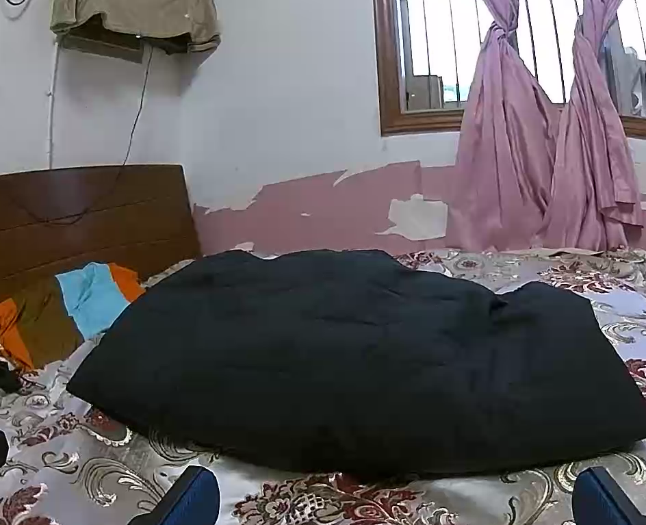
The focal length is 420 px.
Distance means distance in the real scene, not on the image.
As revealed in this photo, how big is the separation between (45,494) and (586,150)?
1.521 m

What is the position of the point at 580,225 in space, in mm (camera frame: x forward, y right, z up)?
(1191, 821, 155)

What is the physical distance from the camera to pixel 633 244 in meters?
1.170

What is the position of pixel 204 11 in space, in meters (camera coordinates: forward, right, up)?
(1.619, -0.570, 1.154)

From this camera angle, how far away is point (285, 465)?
0.311m

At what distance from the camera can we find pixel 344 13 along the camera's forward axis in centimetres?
147.5

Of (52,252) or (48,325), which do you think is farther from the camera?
(52,252)

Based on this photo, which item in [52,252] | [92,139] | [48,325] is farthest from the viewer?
[92,139]

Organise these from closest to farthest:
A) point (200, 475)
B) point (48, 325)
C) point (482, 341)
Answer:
point (200, 475) < point (482, 341) < point (48, 325)

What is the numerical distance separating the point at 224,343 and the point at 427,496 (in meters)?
0.206

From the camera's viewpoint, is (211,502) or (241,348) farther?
(241,348)

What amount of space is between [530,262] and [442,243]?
1.372 ft

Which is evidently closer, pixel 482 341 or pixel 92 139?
pixel 482 341

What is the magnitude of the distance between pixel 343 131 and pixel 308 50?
0.392 m

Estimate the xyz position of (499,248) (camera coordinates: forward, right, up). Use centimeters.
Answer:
(133.3, 58.6, 6.3)

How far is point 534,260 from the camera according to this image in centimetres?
109.6

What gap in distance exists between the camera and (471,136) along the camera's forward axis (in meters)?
1.336

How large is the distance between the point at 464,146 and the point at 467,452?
1276 millimetres

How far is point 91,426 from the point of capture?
34.5cm

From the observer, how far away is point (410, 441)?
0.884 feet

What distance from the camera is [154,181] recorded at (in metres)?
1.574

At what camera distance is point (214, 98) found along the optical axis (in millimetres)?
1726

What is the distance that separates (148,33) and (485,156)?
1.363 meters
